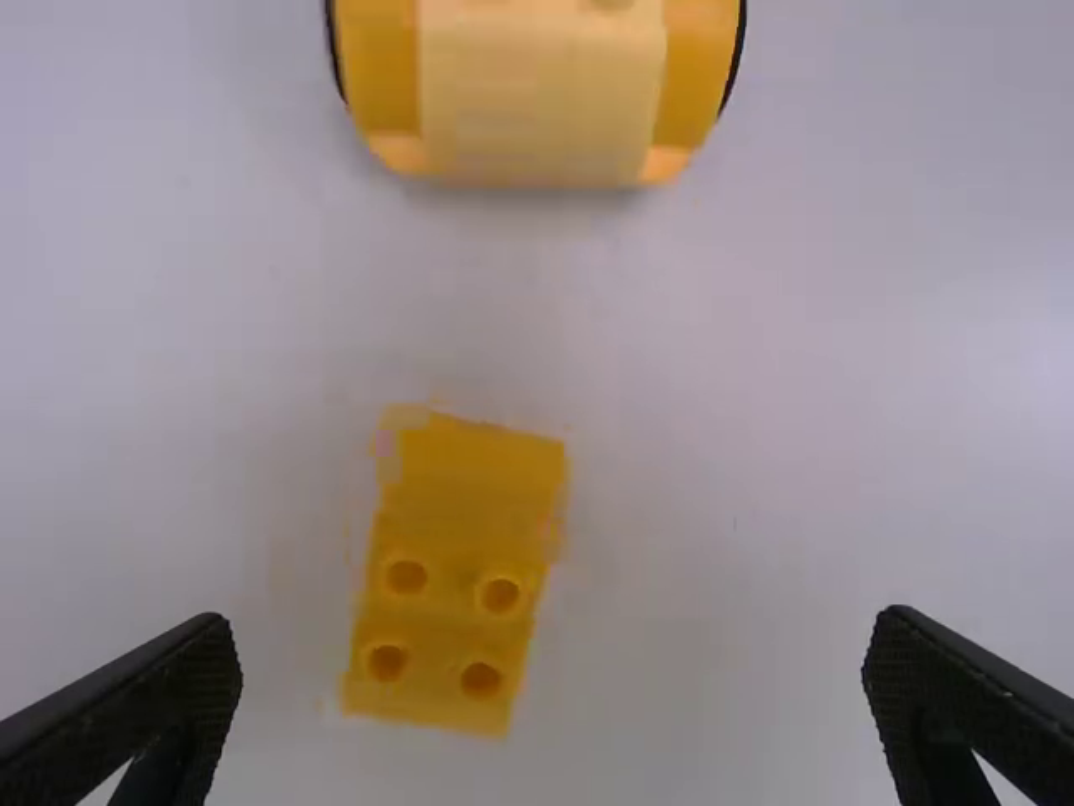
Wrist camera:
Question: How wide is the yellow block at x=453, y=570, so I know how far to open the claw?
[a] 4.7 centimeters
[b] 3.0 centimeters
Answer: [b]

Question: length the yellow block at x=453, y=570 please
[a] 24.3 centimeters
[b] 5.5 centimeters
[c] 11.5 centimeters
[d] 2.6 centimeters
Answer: [b]

